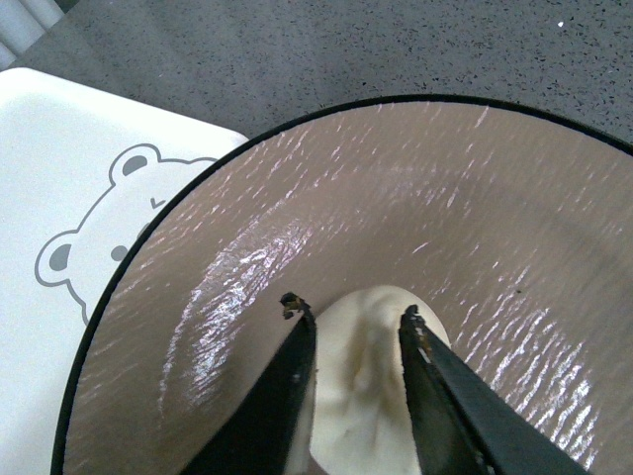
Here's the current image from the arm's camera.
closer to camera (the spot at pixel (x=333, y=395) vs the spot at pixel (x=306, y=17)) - the spot at pixel (x=333, y=395)
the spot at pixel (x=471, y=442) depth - 6 cm
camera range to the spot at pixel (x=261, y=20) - 30 cm
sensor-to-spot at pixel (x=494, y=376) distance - 13 cm
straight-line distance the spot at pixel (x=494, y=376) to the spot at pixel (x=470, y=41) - 20 cm
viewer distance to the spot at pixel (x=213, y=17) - 31 cm
